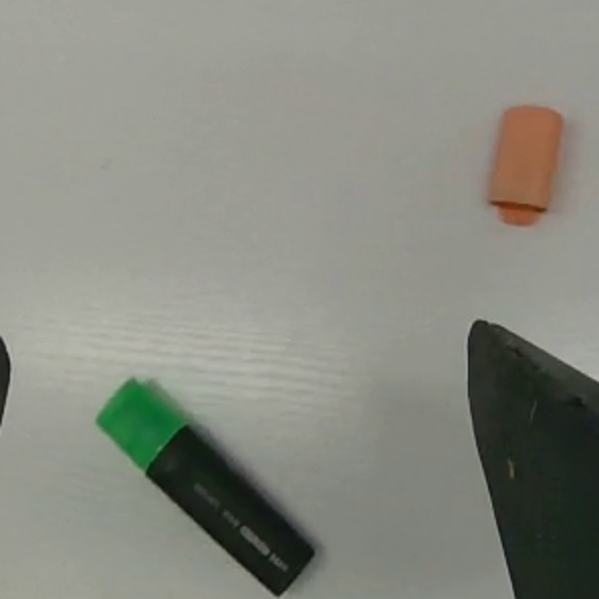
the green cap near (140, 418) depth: 0.33 meters.
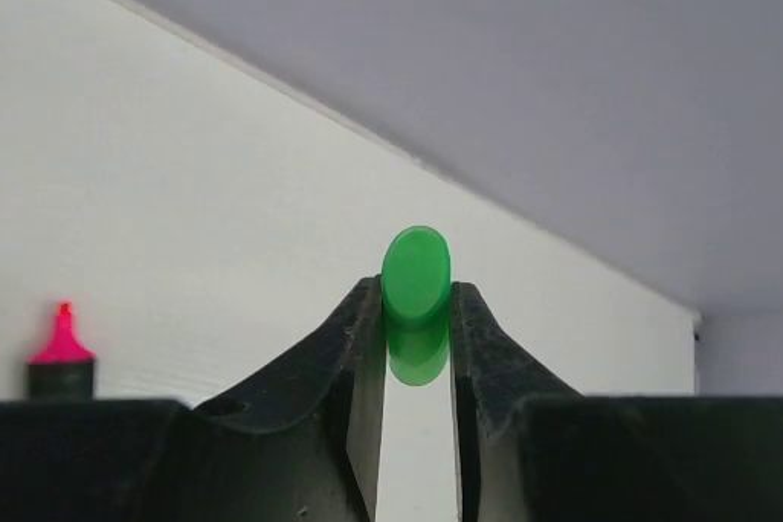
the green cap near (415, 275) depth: 0.13 meters.
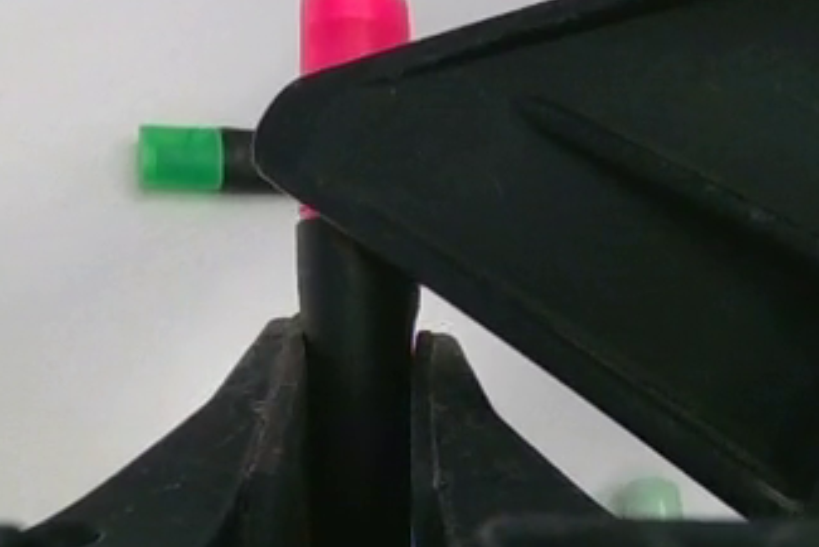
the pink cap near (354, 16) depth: 0.14 meters.
